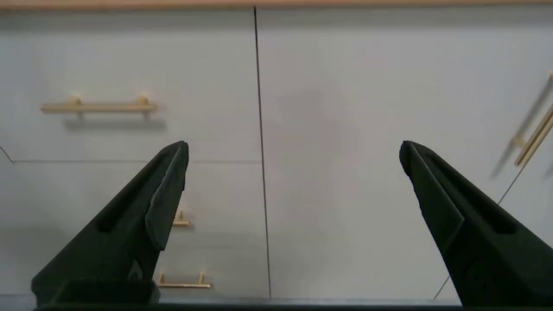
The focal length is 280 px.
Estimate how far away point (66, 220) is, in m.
0.535
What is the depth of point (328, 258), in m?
0.596
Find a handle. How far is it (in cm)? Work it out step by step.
Position in the image: (72, 107)
Opposite edges: (41, 105), (154, 104)
Span in pixels = √((154 − 41)² + (105 − 104)²) = 113 px
Actual span ≈ 14.6 cm
Distance from the camera = focal length × actual span / span in pixels = 280 × 14.6 / 113 = 36.2 cm
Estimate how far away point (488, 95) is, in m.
0.350
